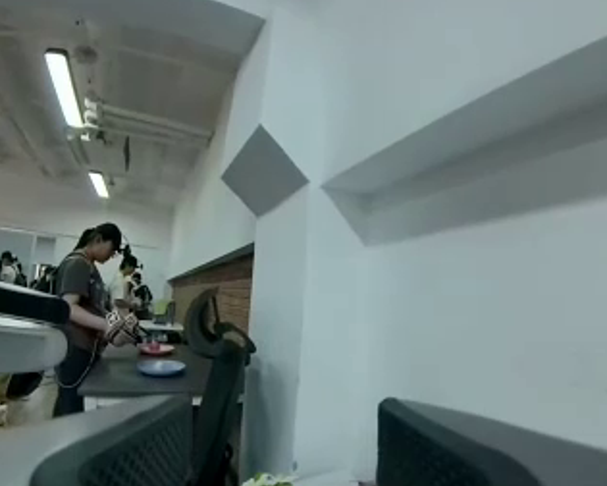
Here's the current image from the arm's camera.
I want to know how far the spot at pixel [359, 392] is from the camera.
73.0 centimeters
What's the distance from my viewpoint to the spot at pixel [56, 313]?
18.7 centimeters
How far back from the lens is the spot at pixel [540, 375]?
37.9 centimeters
